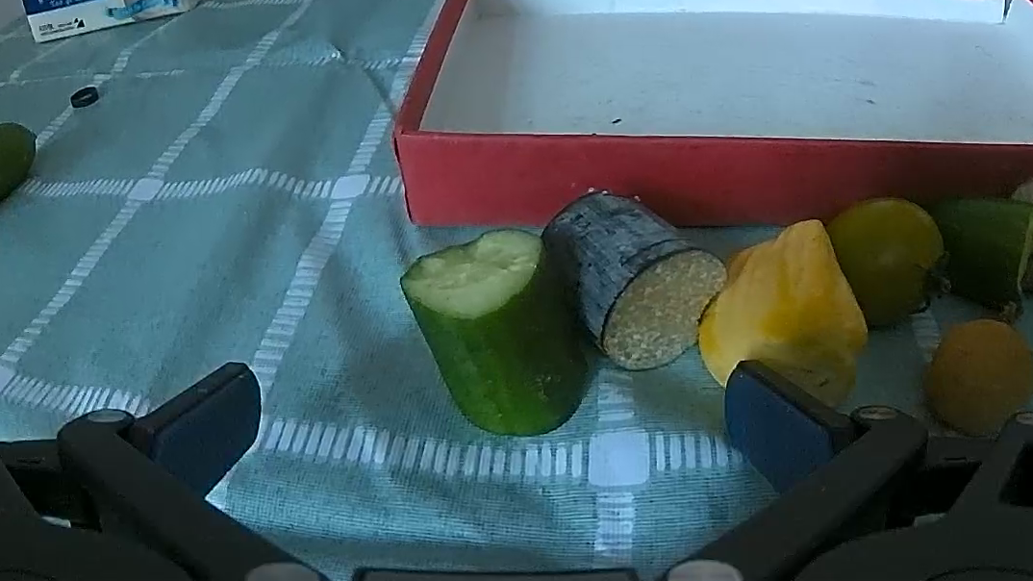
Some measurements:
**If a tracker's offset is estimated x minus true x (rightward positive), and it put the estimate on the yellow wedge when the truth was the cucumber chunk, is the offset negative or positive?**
positive

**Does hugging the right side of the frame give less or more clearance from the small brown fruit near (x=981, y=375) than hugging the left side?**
less

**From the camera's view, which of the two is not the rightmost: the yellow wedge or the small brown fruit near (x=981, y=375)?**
the yellow wedge

